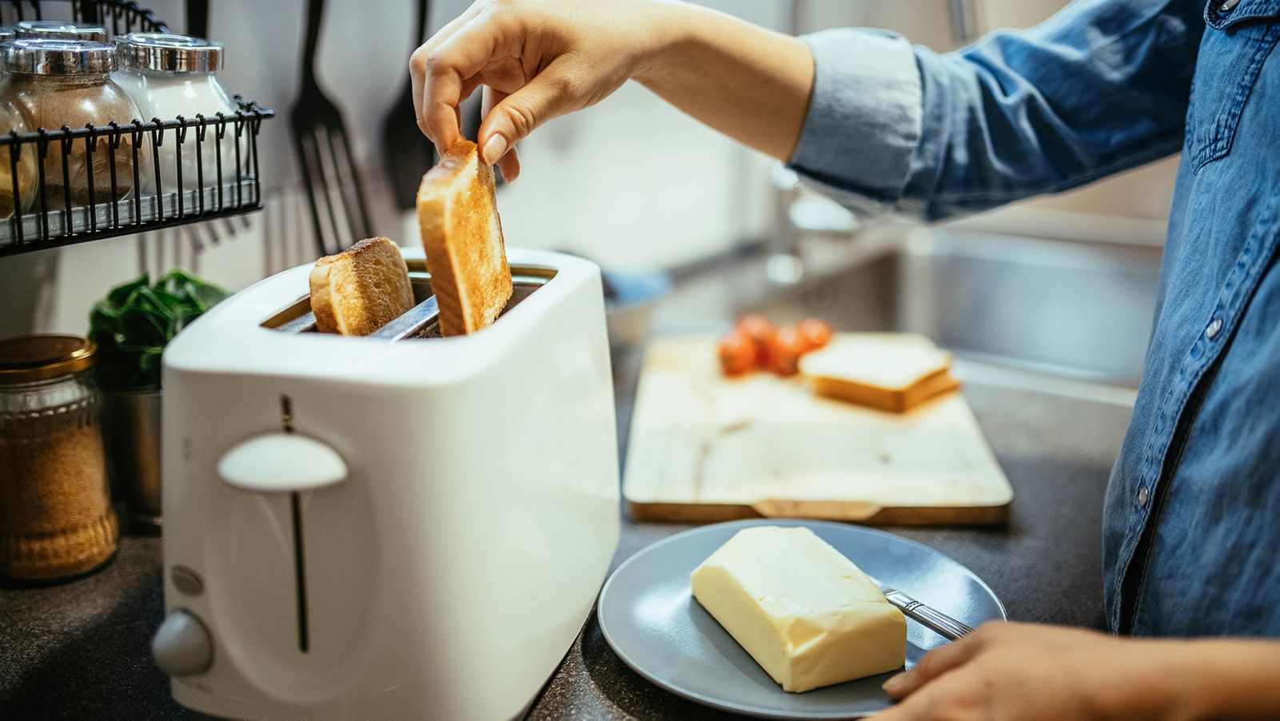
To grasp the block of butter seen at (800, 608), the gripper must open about 6.6 centimeters.
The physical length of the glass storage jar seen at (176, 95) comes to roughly 8.5 centimeters.
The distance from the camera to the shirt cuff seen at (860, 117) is 87.3 centimeters.
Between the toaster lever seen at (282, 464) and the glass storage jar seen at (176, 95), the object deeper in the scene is the glass storage jar.
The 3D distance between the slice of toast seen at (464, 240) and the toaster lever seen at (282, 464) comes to 14.5 centimeters.
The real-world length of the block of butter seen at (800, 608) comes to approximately 10.6 centimeters.
